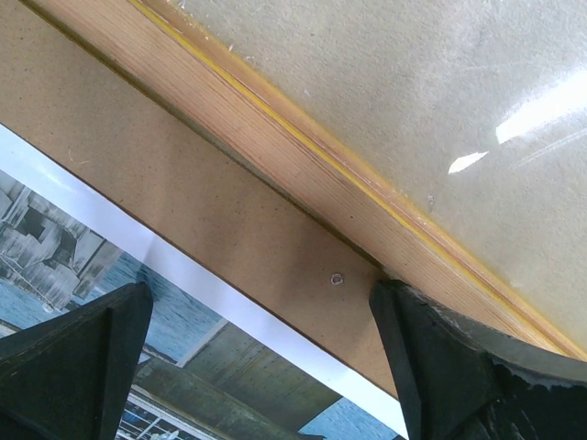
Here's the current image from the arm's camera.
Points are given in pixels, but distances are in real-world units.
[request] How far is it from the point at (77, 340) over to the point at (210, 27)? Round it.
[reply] 9 centimetres
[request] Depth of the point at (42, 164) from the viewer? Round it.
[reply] 12 centimetres
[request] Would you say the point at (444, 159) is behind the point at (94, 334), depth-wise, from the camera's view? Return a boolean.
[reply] True
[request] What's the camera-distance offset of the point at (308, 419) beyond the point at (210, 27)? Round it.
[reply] 6 centimetres
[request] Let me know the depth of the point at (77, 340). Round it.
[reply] 10 centimetres
